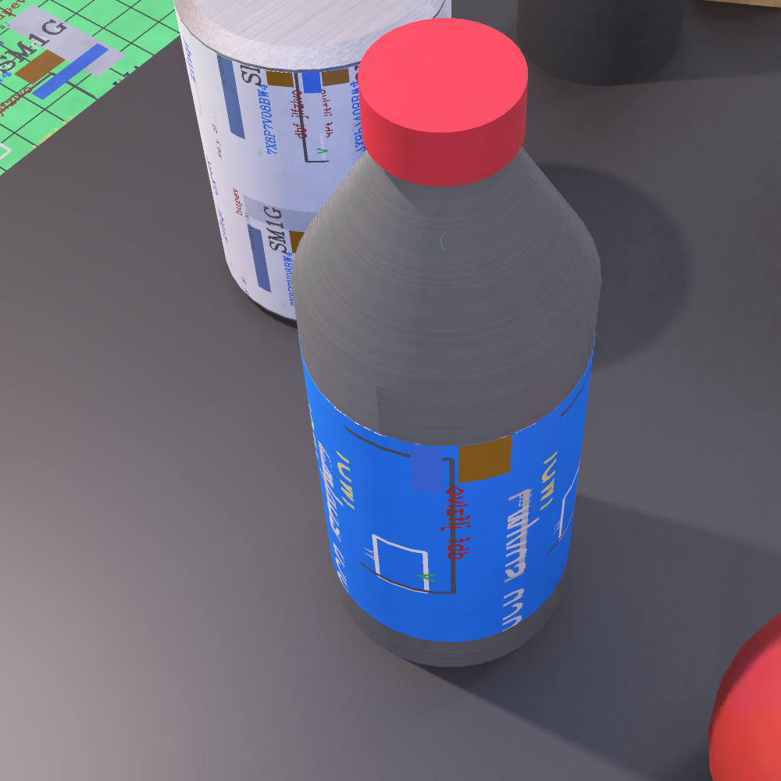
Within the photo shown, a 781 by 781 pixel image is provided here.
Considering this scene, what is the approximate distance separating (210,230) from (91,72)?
1.121 meters

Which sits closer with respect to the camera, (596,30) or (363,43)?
(363,43)

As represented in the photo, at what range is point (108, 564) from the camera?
1.283 ft

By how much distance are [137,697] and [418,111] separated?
193 millimetres

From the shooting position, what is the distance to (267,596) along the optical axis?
38.3cm

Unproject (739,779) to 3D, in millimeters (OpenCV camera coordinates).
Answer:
(75, 84, 302)

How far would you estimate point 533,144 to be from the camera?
18.97 inches

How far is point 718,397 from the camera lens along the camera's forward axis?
41.6cm

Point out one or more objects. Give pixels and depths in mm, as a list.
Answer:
- bottle (447, 353): 267 mm

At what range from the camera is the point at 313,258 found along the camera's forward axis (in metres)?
0.281

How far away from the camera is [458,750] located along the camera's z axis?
0.355m

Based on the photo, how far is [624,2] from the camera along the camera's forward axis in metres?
0.469

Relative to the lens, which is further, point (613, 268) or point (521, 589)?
point (613, 268)

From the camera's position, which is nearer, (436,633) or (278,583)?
(436,633)

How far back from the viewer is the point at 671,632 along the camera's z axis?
0.372 metres

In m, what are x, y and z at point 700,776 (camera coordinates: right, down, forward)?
(0.077, 0.096, 0.348)

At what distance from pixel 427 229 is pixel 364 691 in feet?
0.503

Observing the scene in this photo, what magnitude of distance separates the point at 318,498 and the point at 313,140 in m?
0.102
